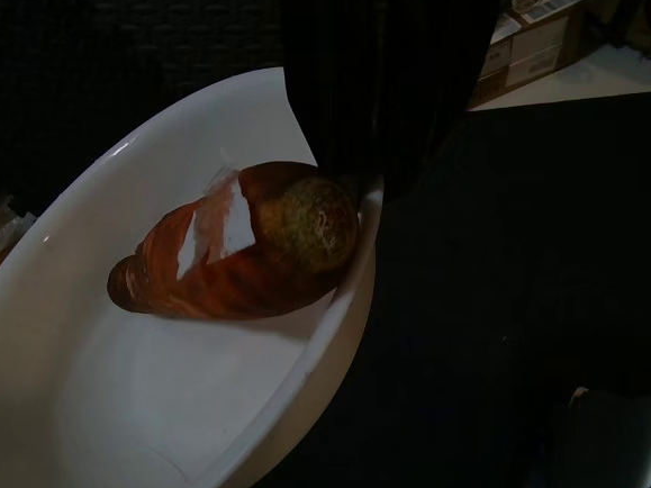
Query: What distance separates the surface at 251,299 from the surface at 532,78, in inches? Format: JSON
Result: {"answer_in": 26.1}
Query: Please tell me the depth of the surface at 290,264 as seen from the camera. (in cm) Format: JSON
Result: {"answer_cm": 8.5}
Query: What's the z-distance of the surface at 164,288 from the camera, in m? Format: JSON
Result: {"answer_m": 0.123}
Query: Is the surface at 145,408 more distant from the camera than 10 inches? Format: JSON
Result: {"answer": false}
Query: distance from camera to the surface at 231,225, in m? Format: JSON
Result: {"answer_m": 0.092}
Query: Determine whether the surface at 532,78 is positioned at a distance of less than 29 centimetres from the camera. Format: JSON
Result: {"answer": false}
